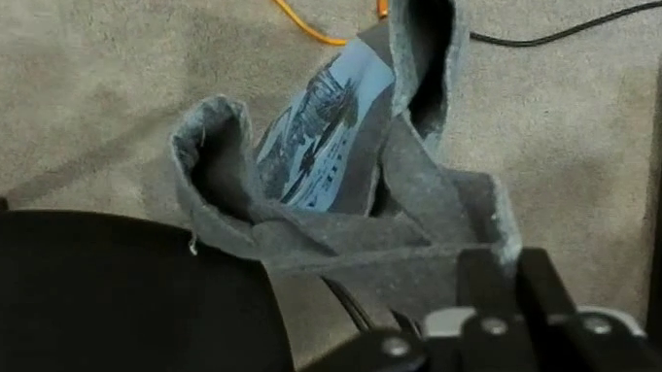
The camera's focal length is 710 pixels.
(1) Measure how far the spot at (5, 189) and the spot at (174, 255) are from each other. Measure in cm. A rough figure will do. Number only.
Solution: 55
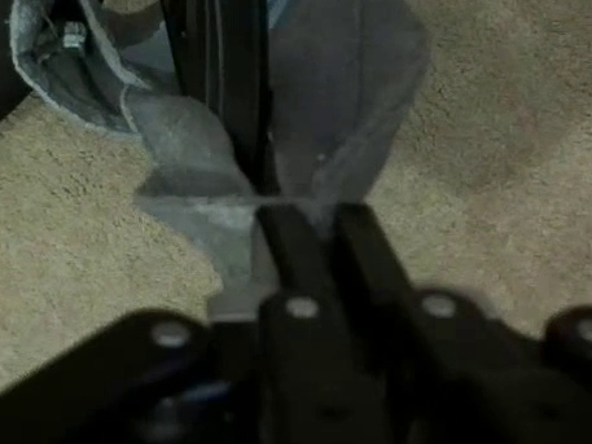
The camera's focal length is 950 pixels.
(2) Measure how far the spot at (65, 219) and the spot at (463, 146) are from each other. Measure in cm. A rough figure will do. Number only.
Solution: 51
